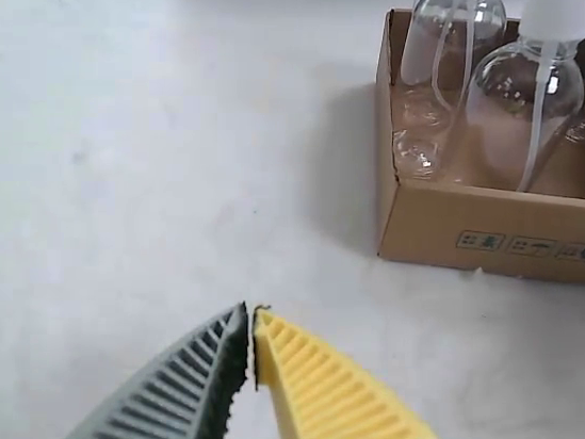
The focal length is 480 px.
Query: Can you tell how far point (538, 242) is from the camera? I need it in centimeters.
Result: Looking through the camera, point (538, 242) is about 21.2 centimeters away.
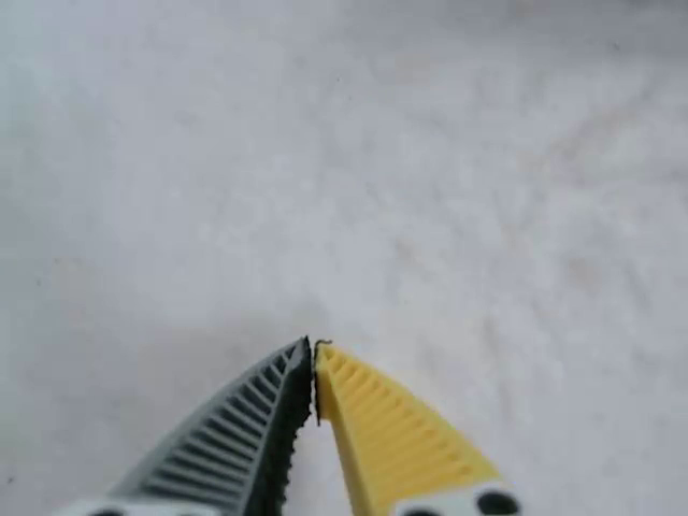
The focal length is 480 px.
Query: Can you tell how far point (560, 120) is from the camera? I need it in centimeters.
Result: Looking through the camera, point (560, 120) is about 16.0 centimeters away.
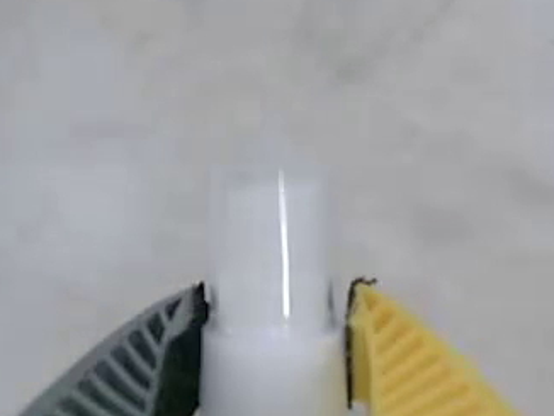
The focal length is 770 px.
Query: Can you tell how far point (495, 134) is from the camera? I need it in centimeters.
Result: Looking through the camera, point (495, 134) is about 13.5 centimeters away.
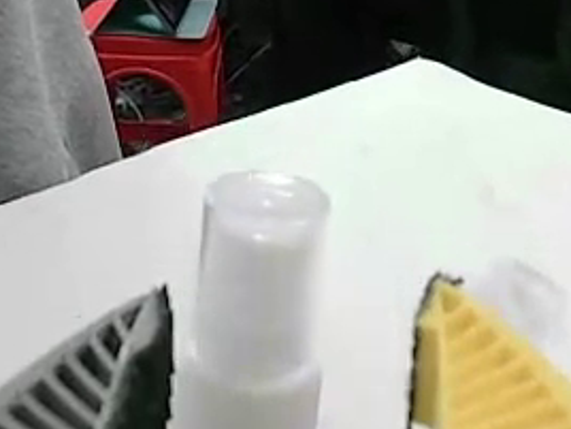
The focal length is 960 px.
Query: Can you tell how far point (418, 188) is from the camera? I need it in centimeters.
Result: Looking through the camera, point (418, 188) is about 55.1 centimeters away.
